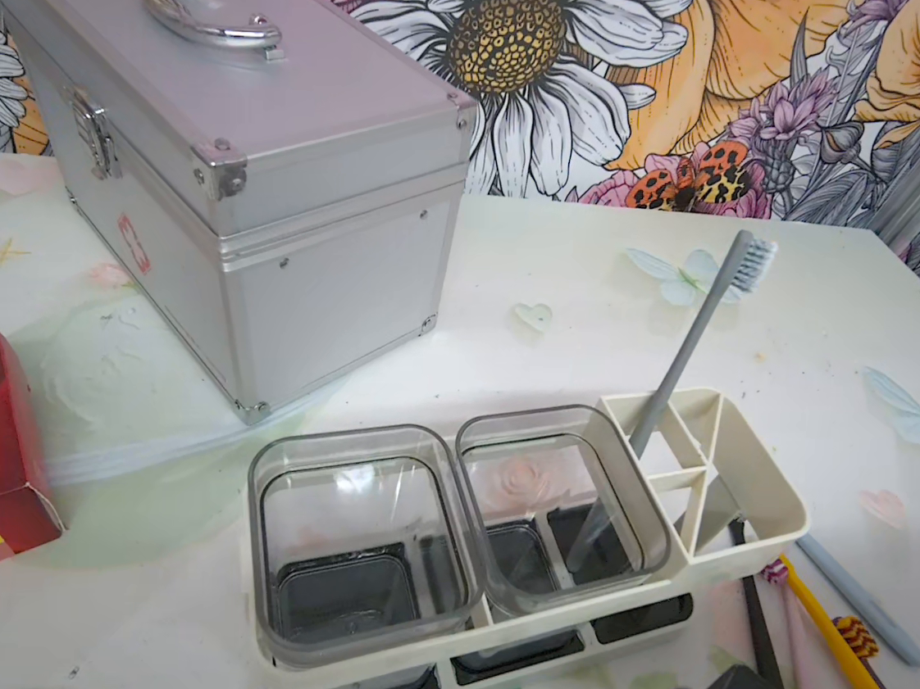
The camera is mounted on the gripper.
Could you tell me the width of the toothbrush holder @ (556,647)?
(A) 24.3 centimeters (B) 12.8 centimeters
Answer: B
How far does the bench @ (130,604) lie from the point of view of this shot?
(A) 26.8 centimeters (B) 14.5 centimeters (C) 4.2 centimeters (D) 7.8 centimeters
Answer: A
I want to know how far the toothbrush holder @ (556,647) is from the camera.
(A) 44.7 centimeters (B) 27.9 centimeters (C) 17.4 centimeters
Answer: B
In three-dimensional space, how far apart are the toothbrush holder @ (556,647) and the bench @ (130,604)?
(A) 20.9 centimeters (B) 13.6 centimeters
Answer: A
